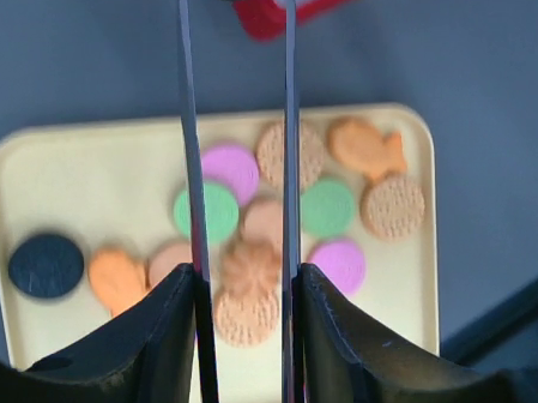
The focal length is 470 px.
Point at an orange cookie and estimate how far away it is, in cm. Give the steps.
Location: (116, 275)
Edge pixels: (94, 294), (136, 261)
Span in pixels = sqrt((136 - 94)**2 + (294 - 261)**2) = 53 px
Real span ~ 3.3 cm
Depth = focal length * real span / span in pixels = 470 * 3.3 / 53 = 29.3 cm
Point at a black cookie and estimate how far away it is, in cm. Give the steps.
Location: (44, 268)
Edge pixels: (8, 265), (84, 265)
Span in pixels = 84 - 8 = 76 px
Real span ~ 4.6 cm
Depth = focal length * real span / span in pixels = 470 * 4.6 / 76 = 28.4 cm
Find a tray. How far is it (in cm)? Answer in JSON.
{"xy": [92, 184], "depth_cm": 31.1}
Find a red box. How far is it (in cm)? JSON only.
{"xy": [264, 19], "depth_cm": 28.1}
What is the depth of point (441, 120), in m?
0.353
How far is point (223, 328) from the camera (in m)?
0.328
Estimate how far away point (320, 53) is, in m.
0.330
